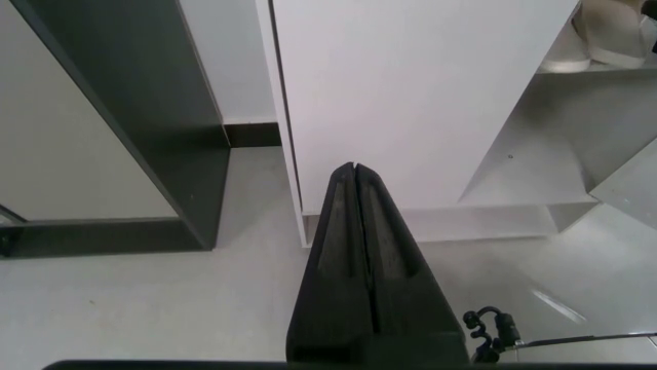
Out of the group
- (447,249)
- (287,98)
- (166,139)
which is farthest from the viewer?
(447,249)

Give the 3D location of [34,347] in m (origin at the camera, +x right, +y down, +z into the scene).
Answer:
(-0.470, 0.254, 0.532)

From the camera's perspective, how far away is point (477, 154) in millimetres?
405

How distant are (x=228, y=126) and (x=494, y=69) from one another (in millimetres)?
546

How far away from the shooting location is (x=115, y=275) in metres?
0.592

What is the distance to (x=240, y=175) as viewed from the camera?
28.00 inches

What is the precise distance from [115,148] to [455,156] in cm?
39.1

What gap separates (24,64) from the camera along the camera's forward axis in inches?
10.81

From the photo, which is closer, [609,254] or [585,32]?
[585,32]

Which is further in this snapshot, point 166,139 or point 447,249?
point 447,249

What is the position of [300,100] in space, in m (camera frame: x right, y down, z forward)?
(-0.026, -0.085, 0.319)

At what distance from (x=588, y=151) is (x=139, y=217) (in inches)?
27.27

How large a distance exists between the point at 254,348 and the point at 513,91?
1.643 ft

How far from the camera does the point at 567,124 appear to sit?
566 mm

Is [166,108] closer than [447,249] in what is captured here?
Yes

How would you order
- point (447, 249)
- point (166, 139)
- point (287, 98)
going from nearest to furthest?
point (287, 98) < point (166, 139) < point (447, 249)

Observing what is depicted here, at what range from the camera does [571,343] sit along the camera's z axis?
1.755ft

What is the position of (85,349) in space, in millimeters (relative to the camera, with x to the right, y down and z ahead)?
(-387, 256, 530)

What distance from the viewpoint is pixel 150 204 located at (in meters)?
0.466

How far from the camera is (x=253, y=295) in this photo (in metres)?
0.574

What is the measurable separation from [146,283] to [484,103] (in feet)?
1.948

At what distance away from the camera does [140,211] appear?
480mm

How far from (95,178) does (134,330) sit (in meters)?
0.282
